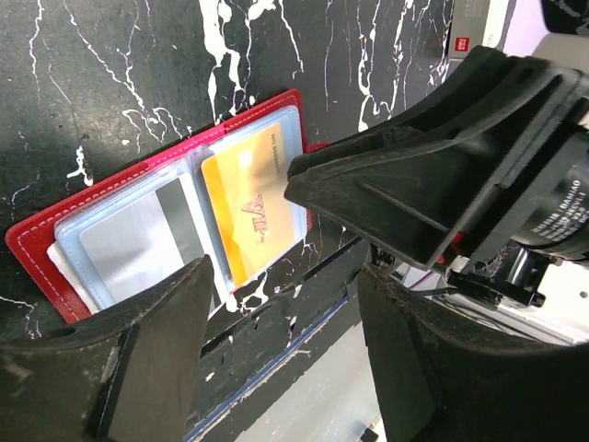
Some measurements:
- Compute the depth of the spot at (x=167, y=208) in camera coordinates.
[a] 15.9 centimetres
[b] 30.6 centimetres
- a
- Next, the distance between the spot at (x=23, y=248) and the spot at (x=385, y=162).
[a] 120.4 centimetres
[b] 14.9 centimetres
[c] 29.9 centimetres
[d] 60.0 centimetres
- b
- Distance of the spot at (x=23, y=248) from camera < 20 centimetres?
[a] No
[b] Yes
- b
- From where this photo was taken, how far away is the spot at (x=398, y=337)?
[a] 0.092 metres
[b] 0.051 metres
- a
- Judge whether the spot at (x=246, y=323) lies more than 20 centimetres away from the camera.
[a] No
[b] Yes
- b
